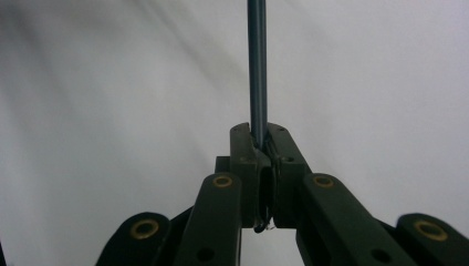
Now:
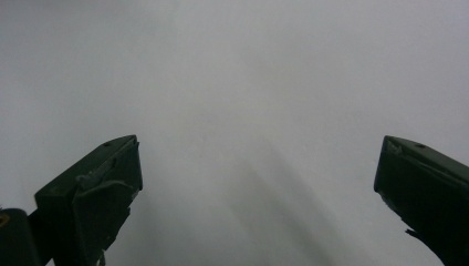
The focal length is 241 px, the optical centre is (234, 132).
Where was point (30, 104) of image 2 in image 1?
[49, 154]
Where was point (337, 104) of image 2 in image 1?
[354, 169]
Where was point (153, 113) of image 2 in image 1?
[178, 171]
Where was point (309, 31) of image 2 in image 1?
[326, 93]
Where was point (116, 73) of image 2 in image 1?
[140, 125]
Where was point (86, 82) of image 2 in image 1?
[109, 133]
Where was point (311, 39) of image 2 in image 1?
[328, 101]
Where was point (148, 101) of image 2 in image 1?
[173, 157]
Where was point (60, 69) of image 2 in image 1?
[81, 117]
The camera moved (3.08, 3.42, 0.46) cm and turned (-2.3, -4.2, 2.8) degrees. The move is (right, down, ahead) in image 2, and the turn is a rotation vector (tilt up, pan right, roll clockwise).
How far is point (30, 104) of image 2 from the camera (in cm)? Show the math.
In image 1: (49, 154)
Lens distortion: small
Corrected for the turn = (49, 154) rotated by (2.3, 4.2, -2.8) degrees = (77, 152)
Disparity in y = 152 - 104 = 48 px
Pixels from centre = 152 - 132 = 20 px
Depth = (focal length · move down - pixels from centre · move ahead) / disparity = (241 · 3.42 - 20 · 0.46) / 48 = (824.22 - 9.2) / 48 = 815.02 / 48 = 17.0 cm
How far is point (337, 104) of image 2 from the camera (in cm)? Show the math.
In image 1: (354, 169)
Lens distortion: small
Corrected for the turn = (354, 169) rotated by (2.3, 4.2, -2.8) degrees = (378, 154)
Disparity in y = 154 - 104 = 50 px
Pixels from centre = 154 - 132 = 22 px
Depth = (focal length · move down - pixels from centre · move ahead) / disparity = (241 · 3.42 - 22 · 0.46) / 50 = (824.22 - 10.12) / 50 = 814.1 / 50 = 16.3 cm
